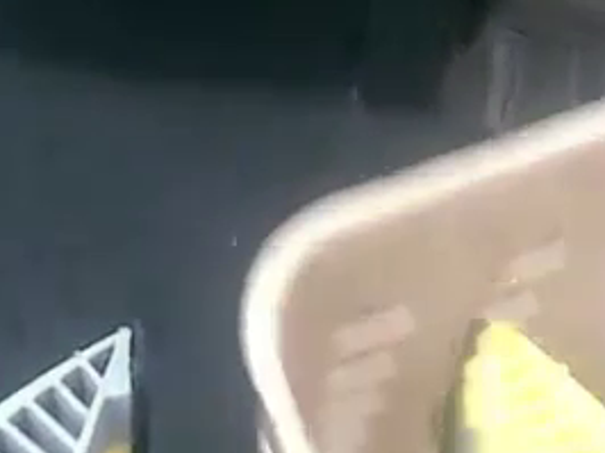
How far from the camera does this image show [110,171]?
29.0 centimetres

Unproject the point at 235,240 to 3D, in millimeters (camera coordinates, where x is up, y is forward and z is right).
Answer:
(-4, 282, -18)

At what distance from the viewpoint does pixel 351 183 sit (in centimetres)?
29.2

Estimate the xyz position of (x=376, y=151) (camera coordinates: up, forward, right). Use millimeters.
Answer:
(22, 297, 21)

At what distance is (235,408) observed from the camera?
0.261 metres

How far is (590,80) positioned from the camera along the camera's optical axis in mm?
1179

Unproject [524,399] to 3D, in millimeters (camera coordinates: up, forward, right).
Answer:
(-19, 117, 24)

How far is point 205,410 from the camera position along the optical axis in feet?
0.854

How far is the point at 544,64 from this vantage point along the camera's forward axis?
1.187 meters

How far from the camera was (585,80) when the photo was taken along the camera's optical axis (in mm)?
1179

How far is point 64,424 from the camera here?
4.29 inches

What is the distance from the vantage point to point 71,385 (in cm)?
11.5
